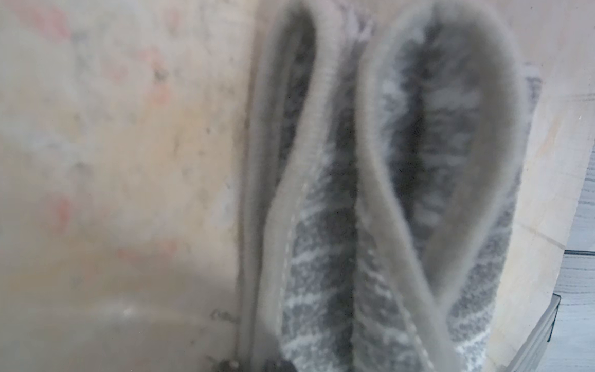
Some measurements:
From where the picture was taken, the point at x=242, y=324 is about 9.1 centimeters away.
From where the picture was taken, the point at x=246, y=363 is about 9.2 centimeters away.
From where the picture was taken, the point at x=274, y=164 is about 8.3 centimeters away.
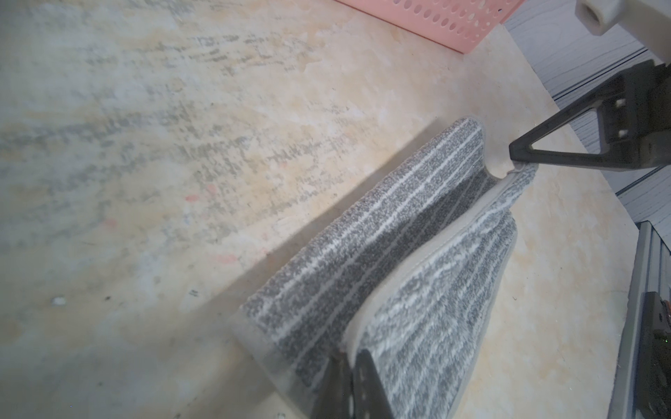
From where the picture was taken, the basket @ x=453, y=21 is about 28.0 centimeters away.
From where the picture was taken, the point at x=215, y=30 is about 16.0 centimeters away.
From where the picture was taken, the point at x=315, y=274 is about 12.2 centimeters away.
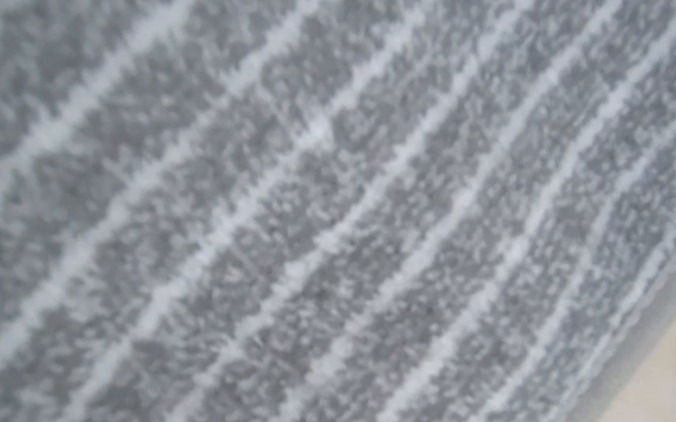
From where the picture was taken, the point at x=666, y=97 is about 12.5 centimeters away.
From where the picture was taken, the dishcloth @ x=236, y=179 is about 8.5 centimeters away.
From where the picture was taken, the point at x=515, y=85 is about 10.7 centimeters away.
